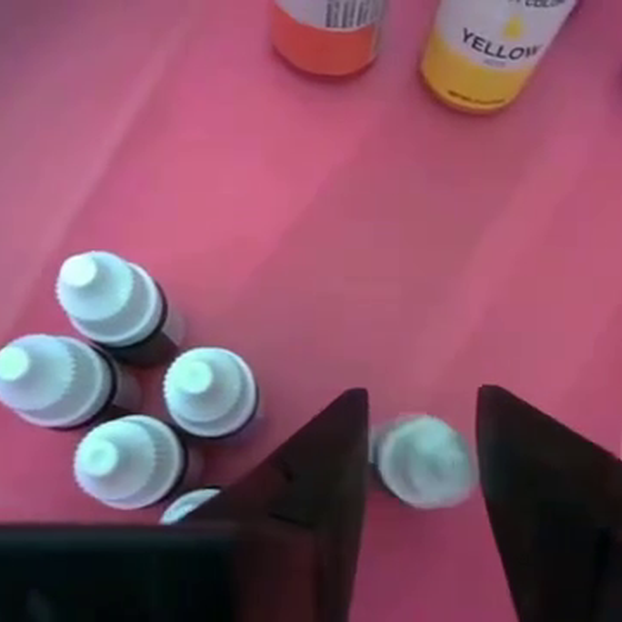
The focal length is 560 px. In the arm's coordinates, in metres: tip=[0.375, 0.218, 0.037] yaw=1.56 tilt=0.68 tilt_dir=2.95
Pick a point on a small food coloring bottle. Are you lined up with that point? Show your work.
Small food coloring bottle: at (424, 465)
Spot straight below the gripper: (422, 417)
Offset right in the picture ~ 0.000 m
Offset up in the picture ~ -0.010 m
Picture right, in the arm's axes = (cos(yaw), sin(yaw)) = (cos(1.56), sin(1.56)) = (0.011, 1.000)
Picture up, in the arm's axes = (-sin(yaw), cos(yaw)) = (-1.000, 0.011)
Move = offset right * picture right + offset up * picture up = 0.000 * (0.011, 1.000) + (-0.010) * (-1.000, 0.011) = (0.010, 0.000) m
New position = tip + move = (0.375, 0.218) + (0.010, 0.000) = (0.385, 0.218) m
Length of the move = sqrt(0.010**2 + 0.000**2) = 0.010 m
Lined up (within 0.02 m)? 0.010 < 0.02, so yes
